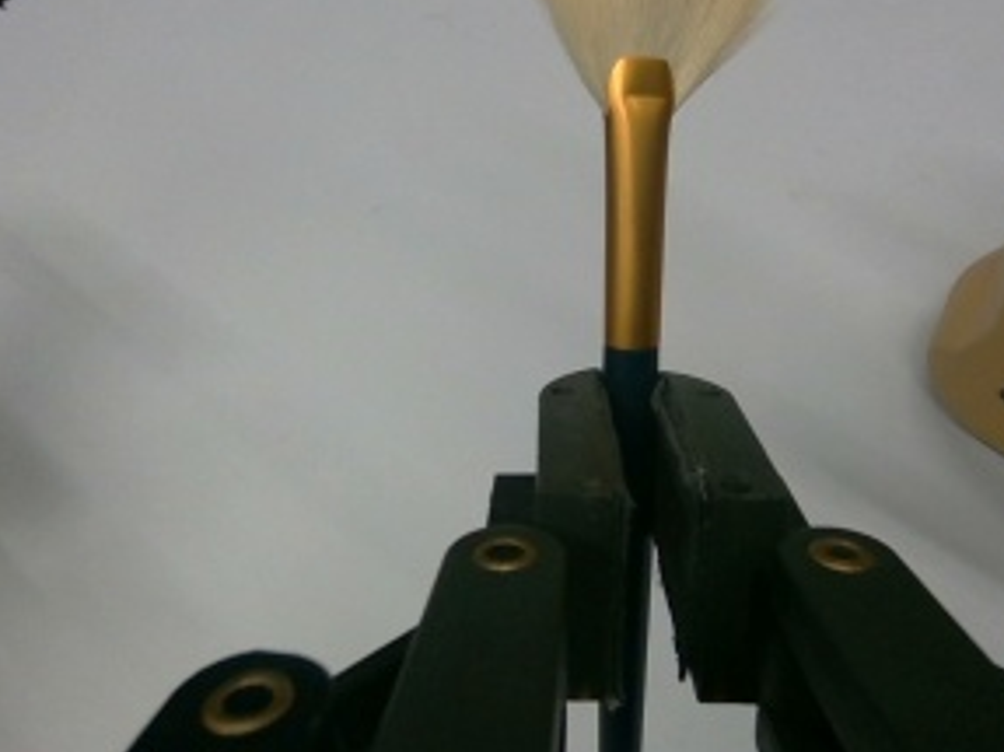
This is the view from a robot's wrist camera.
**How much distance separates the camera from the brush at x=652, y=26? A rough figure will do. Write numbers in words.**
Eight centimetres

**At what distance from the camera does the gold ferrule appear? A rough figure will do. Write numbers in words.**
Eight centimetres

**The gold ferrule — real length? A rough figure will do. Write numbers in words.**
Three centimetres

